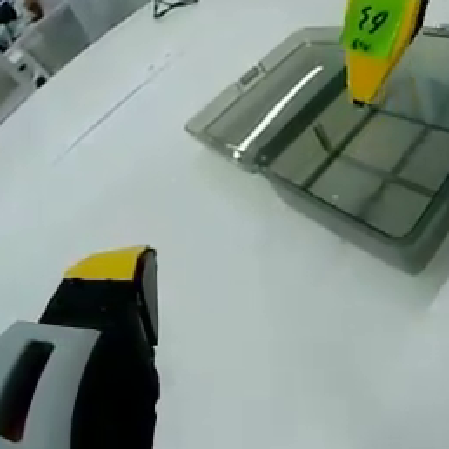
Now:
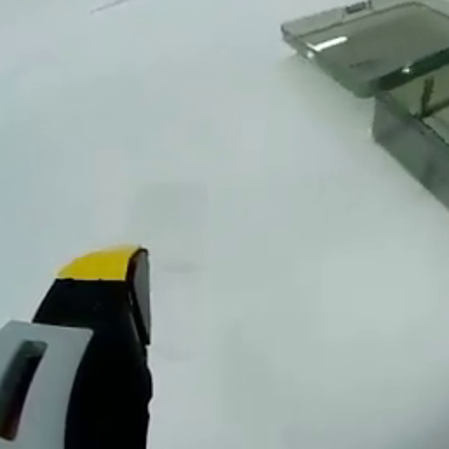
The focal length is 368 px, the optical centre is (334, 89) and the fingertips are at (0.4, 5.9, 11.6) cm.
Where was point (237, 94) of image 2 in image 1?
[170, 204]
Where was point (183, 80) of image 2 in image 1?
[128, 206]
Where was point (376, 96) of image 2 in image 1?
[260, 171]
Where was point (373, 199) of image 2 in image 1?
[296, 265]
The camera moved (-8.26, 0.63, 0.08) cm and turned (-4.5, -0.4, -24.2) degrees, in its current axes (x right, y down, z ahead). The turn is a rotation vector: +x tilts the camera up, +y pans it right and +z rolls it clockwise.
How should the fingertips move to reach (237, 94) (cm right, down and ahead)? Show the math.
Match in image 1: (170, 204)
Lens distortion: too large to triangulate
Depth ≈ 28.1 cm
Right of the camera ≈ -7.6 cm
Down from the camera ≈ 0.4 cm
From the fingertips = (right, down, depth) - fingertips = (-7.6, 0.4, 28.1) - (0.4, 5.9, 11.6) = (-8.0, -5.5, 16.5) cm
Between the fingers? no
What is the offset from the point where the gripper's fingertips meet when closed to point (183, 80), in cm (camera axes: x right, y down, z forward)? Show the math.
Match in image 1: (128, 206)
Lens distortion: too large to triangulate
Depth ≈ 29.4 cm
Right of the camera ≈ -12.8 cm
Down from the camera ≈ -0.7 cm
From the fingertips = (right, down, depth) - fingertips = (-12.8, -0.7, 29.4) - (0.4, 5.9, 11.6) = (-13.2, -6.6, 17.8) cm
Between the fingers? no
